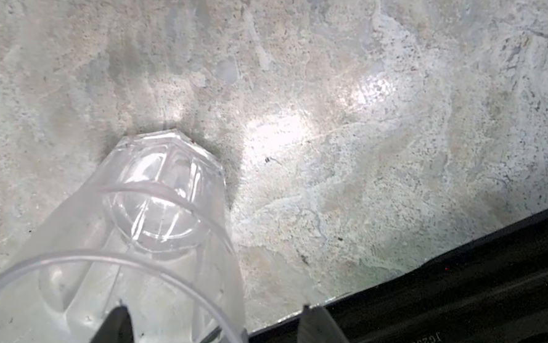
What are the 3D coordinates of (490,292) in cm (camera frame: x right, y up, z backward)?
(10.4, -5.3, -23.5)

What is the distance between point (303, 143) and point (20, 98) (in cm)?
13.1

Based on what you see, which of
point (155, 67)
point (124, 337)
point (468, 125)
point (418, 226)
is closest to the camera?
point (124, 337)

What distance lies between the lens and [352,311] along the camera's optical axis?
0.241m

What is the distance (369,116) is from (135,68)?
0.104 meters

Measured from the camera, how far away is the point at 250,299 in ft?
0.766

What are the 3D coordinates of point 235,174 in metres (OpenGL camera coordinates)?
(-0.019, 0.000, -0.199)

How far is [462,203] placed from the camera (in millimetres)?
213

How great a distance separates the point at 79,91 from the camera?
6.86 inches

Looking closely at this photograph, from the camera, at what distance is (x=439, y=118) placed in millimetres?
192

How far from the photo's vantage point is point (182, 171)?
0.577ft

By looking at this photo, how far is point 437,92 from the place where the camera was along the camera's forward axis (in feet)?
0.611

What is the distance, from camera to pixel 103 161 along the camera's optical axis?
183mm

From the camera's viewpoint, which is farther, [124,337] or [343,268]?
[343,268]

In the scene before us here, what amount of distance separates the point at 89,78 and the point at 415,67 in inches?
5.52

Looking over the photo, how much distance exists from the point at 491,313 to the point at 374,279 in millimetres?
59

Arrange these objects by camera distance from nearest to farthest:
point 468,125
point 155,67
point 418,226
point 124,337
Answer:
point 124,337 → point 155,67 → point 468,125 → point 418,226

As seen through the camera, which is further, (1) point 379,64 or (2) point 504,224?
(2) point 504,224

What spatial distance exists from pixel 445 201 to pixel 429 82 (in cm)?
5.7

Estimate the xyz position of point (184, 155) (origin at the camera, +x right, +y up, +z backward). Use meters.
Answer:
(-0.040, 0.007, -0.182)

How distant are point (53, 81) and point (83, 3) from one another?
0.123ft

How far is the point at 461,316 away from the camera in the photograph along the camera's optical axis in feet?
0.789

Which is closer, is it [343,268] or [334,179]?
[334,179]
